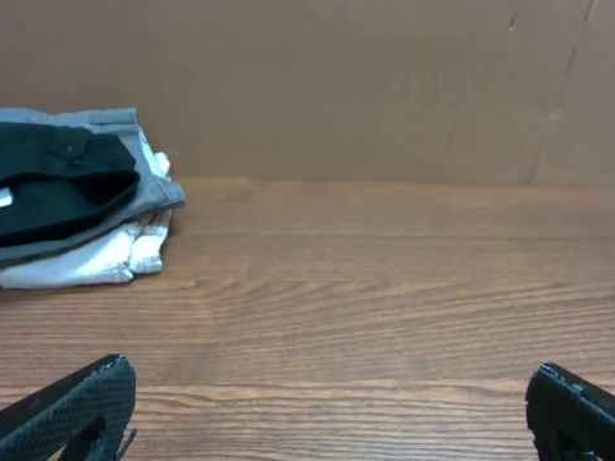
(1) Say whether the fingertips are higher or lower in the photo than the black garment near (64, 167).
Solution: lower
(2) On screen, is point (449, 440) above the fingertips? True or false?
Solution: false
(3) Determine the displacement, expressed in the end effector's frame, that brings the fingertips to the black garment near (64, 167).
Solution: left: 9.6 inches, down: 1.5 inches, forward: 11.4 inches
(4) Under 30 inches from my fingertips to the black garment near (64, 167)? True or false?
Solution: true
